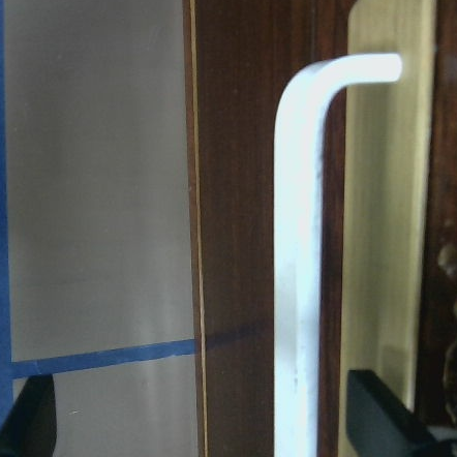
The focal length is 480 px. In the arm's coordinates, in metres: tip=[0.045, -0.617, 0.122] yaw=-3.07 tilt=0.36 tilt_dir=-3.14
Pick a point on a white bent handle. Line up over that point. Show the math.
White bent handle: at (309, 92)
Going straight down, the gripper lands at: (106, 283)
Error right in the picture ≈ 0.018 m
Error up in the picture ≈ 0.091 m
Picture right, in the arm's axes = (cos(yaw), sin(yaw)) = (cos(-3.07), sin(-3.07)) = (-0.997, -0.072)
Picture up, in the arm's axes = (-sin(yaw), cos(yaw)) = (0.072, -0.997)
Move = error right × picture right + error up × picture up = 0.018 × (-0.997, -0.072) + 0.091 × (0.072, -0.997) = (-0.011, -0.092) m
New position = tip + move = (0.045, -0.617) + (-0.011, -0.092) = (0.034, -0.709) m
Distance to move = √((-0.011)² + (-0.092)²) = 0.093 m
Lined up before moving (within 0.02 m)? 0.093 ≥ 0.02, so no
